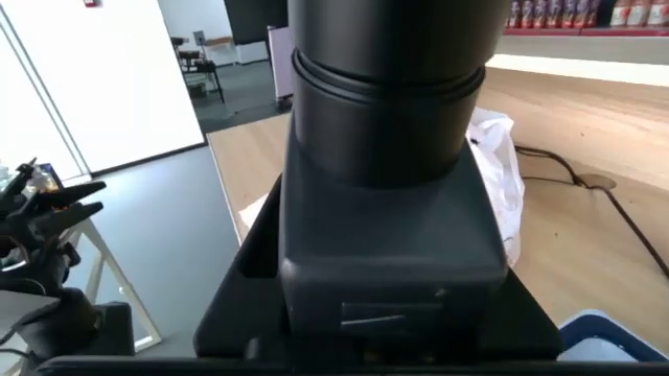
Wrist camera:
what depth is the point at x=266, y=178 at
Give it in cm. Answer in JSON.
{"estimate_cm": 65.7}
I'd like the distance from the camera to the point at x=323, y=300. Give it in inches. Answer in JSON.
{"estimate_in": 2.4}
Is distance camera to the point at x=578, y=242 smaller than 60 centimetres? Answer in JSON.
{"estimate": true}
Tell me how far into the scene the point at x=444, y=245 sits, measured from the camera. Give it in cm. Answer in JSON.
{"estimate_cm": 6.1}
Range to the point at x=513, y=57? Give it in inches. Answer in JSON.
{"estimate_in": 16.7}
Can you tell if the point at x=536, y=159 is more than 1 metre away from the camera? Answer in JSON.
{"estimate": false}
